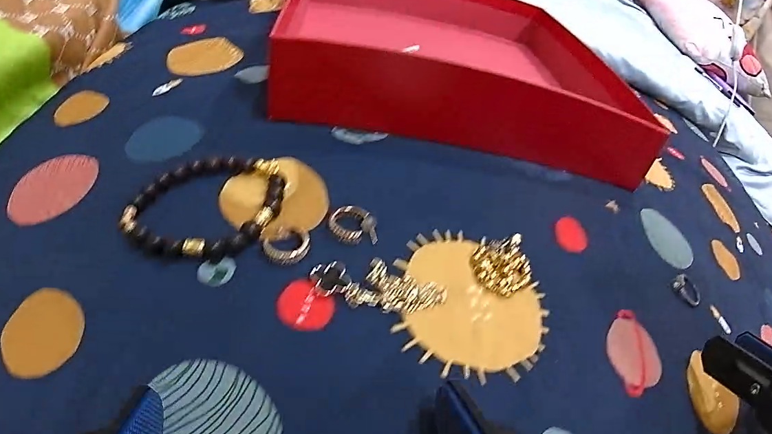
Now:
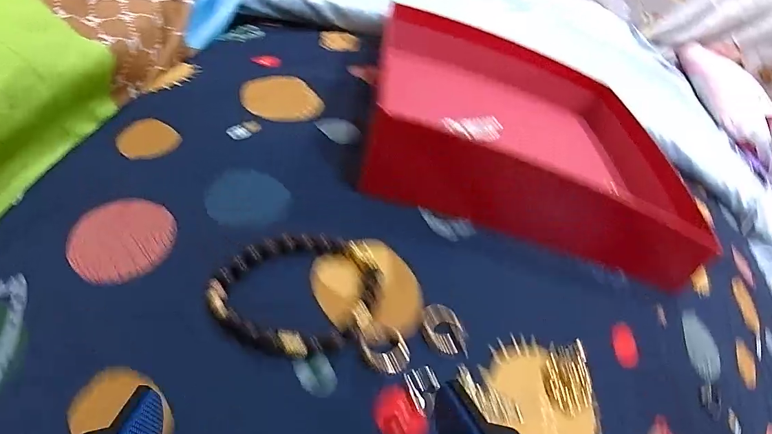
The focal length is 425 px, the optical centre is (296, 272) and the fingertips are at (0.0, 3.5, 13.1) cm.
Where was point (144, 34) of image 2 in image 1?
[77, 22]
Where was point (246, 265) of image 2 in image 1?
[158, 191]
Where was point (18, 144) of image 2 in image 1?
out of view
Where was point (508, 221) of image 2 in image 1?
[428, 129]
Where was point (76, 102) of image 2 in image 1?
[16, 89]
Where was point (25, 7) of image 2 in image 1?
out of view
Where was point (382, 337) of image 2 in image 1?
[286, 235]
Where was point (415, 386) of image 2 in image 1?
[320, 276]
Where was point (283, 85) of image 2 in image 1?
[207, 46]
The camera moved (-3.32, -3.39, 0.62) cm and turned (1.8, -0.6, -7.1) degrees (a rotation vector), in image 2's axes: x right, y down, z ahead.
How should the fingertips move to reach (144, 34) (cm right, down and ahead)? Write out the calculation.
Match in image 1: (77, 22)
Lens distortion: too large to triangulate
Depth by eye ≈ 25.7 cm
Right of the camera ≈ -10.9 cm
Down from the camera ≈ -17.2 cm
Offset = (right, down, depth) − fingertips = (-10.9, -17.2, 25.7) − (0.0, 3.5, 13.1) = (-10.9, -20.7, 12.6) cm
Would closing now pinch that exact spot? no
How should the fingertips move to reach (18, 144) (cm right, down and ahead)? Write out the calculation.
Match in image 1: out of view, so can't triangulate
Depth by eye ≈ 18.0 cm
Right of the camera ≈ -14.6 cm
Down from the camera ≈ -6.7 cm
Offset = (right, down, depth) − fingertips = (-14.6, -6.7, 18.0) − (0.0, 3.5, 13.1) = (-14.6, -10.2, 4.9) cm
Would closing now pinch that exact spot? no
